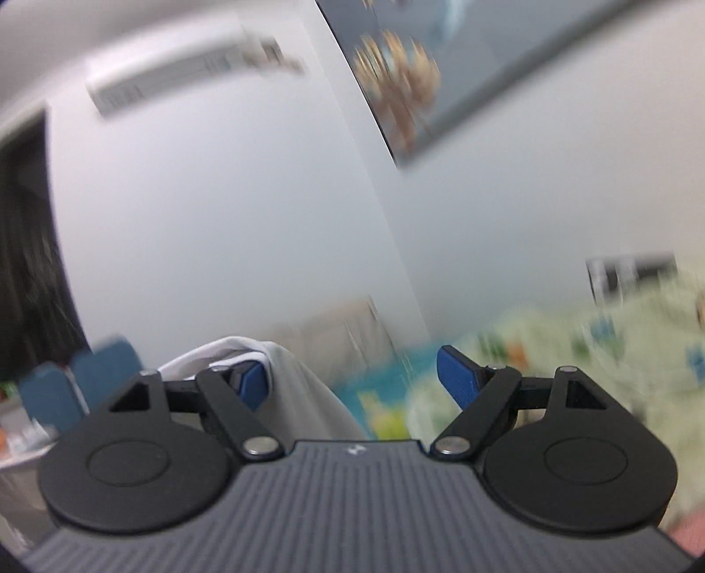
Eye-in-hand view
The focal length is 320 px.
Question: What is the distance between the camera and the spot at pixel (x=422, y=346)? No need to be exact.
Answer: About 1.59 metres.

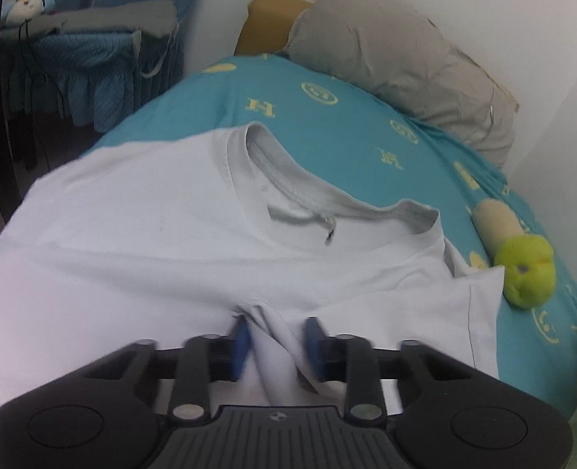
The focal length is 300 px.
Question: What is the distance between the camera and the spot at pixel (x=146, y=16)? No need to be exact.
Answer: About 0.54 metres.

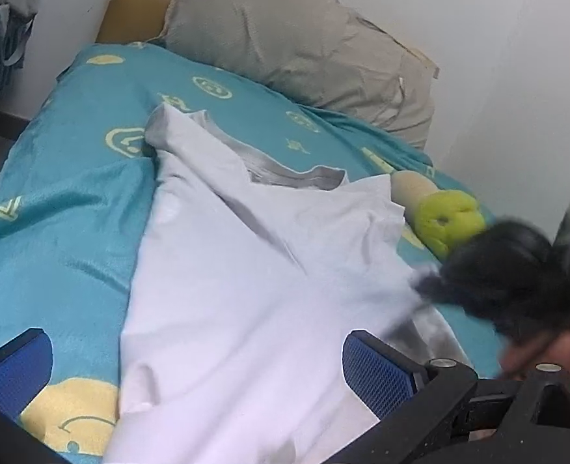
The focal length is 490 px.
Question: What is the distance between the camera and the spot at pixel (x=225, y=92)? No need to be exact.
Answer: About 0.85 metres.

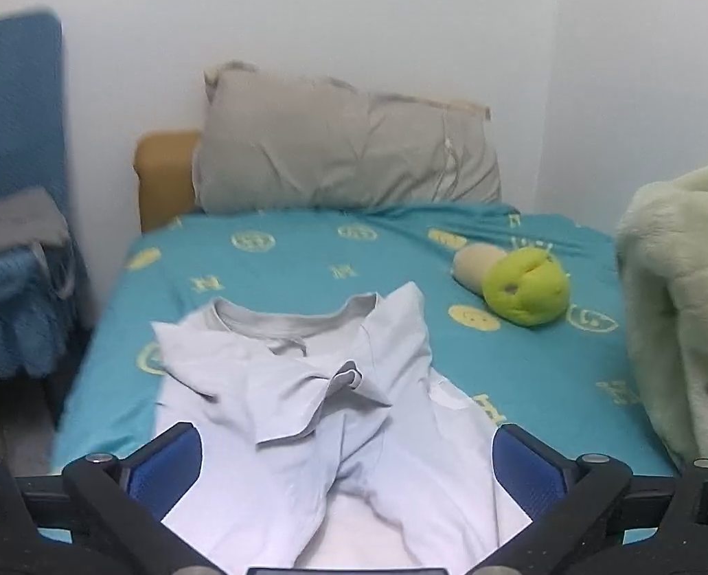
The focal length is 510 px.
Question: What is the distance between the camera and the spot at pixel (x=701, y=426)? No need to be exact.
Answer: About 0.33 metres.

